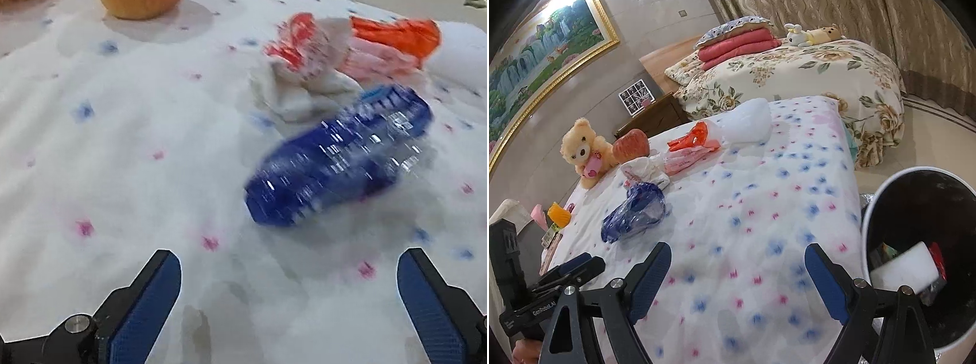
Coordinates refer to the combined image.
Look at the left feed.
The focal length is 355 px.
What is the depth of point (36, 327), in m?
0.101
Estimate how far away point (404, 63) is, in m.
0.261
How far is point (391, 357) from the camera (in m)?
0.123
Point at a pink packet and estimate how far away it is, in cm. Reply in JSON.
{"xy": [384, 63], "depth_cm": 25.3}
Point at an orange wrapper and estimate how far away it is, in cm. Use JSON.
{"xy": [397, 35], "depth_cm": 24.6}
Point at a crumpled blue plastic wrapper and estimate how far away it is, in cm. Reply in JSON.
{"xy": [341, 158], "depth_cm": 14.3}
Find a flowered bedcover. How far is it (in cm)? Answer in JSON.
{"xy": [16, 158], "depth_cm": 15.2}
